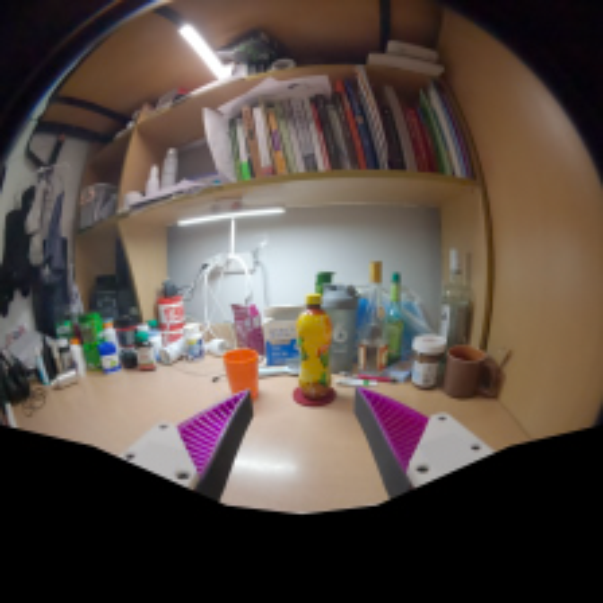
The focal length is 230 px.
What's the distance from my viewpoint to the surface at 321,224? 820 mm
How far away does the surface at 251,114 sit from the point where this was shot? 444 mm
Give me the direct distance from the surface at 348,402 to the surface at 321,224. 612 mm
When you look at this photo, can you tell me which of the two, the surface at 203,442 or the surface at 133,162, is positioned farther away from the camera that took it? the surface at 133,162
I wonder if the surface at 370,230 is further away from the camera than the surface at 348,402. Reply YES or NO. YES
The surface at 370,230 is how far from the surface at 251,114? 558 mm
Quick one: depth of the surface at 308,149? 471 mm
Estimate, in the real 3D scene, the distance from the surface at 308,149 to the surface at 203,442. 572 mm
